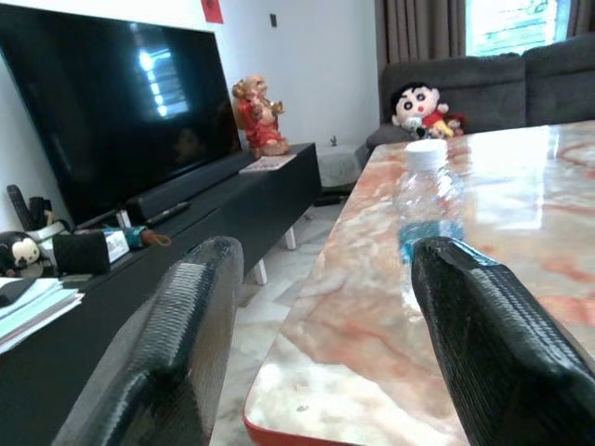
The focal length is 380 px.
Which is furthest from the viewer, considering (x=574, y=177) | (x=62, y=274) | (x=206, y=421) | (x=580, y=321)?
(x=62, y=274)

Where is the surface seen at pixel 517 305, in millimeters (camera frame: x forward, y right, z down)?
(63, 36, 14)

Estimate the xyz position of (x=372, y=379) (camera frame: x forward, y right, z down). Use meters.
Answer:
(0.258, 0.047, 0.109)

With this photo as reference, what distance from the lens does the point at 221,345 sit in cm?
7.7

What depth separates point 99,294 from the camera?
0.87 metres

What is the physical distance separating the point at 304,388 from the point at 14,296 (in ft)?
2.49

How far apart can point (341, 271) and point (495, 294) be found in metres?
0.34

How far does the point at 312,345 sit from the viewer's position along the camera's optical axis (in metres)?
0.30

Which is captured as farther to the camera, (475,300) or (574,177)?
(574,177)

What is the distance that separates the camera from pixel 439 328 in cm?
8.7

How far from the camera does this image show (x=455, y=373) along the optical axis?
0.256 feet

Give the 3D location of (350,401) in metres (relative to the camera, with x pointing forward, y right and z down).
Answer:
(0.243, 0.031, 0.118)

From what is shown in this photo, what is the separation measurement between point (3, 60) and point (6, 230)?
1.505ft

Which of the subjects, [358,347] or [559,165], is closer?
[358,347]

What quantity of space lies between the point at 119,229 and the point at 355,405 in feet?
3.13

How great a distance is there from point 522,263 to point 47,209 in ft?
4.15

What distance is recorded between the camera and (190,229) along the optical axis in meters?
1.17

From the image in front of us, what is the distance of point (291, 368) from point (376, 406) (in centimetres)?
7.1

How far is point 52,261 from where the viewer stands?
0.97 meters

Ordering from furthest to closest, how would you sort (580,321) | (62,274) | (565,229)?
(62,274) → (565,229) → (580,321)

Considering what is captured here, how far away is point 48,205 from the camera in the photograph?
1.15 meters

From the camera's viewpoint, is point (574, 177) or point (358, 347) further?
point (574, 177)

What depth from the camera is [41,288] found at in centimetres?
78.6
